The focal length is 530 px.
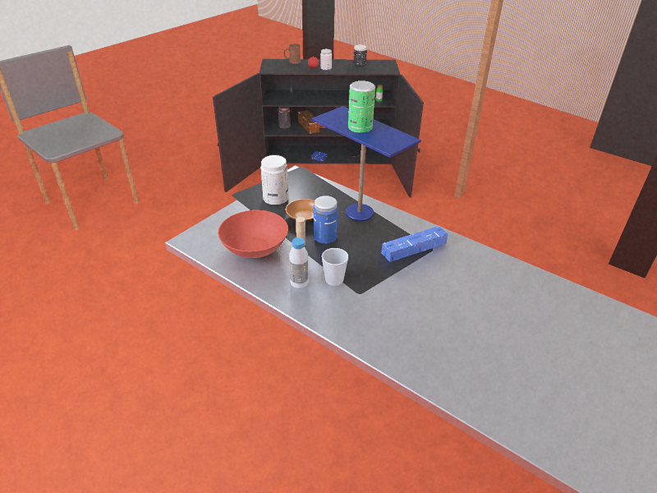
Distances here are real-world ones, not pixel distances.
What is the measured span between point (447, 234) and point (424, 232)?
64 mm

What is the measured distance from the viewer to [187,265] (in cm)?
278.0

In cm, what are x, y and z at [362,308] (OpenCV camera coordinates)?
(8.4, 15.2, 130.0)

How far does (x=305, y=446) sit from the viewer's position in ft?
6.491

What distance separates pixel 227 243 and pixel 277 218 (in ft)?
0.519

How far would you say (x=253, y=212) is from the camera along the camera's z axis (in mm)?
1519

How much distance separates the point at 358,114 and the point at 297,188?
0.415m

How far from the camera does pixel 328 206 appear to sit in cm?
142.4

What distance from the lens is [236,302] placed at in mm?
2570

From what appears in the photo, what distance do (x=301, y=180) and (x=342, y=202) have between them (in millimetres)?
185

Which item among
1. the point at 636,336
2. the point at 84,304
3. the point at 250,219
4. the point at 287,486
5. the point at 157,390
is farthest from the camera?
the point at 84,304

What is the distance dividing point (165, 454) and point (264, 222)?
40.25 inches

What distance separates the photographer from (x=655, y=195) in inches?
99.07

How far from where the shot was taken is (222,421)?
205.5 centimetres

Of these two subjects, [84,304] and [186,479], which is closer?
[186,479]

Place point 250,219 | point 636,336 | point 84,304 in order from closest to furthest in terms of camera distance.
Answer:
point 636,336
point 250,219
point 84,304

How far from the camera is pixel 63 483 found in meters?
1.855

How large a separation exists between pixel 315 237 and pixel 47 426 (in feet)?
4.498

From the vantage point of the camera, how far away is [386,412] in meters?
2.100

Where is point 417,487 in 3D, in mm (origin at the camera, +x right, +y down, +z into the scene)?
(313, 847, 1861)

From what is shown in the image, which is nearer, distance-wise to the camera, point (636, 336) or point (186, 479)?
point (636, 336)

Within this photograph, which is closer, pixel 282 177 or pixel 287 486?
pixel 282 177

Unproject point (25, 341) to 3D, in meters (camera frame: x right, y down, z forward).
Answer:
(-1.353, 0.423, 2.361)
